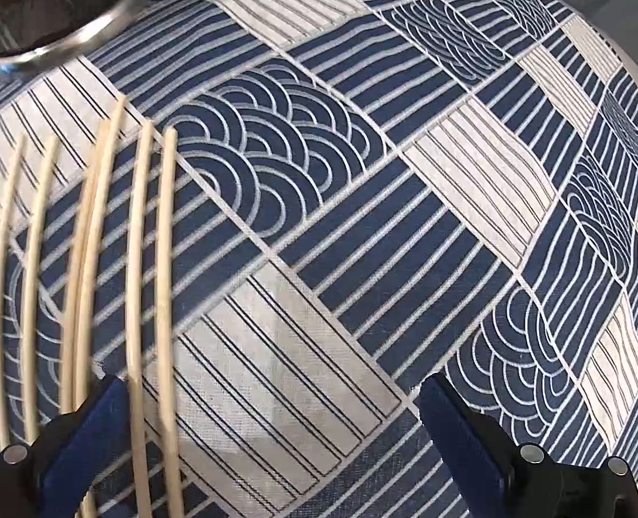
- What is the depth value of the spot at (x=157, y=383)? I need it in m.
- 0.11m
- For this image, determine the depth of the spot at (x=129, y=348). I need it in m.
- 0.11m
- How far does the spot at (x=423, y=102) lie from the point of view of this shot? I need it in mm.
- 162mm
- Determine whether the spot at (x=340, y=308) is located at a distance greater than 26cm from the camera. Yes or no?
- no
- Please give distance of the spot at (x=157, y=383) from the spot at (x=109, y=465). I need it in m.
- 0.04m
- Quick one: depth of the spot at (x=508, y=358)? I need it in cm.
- 14cm
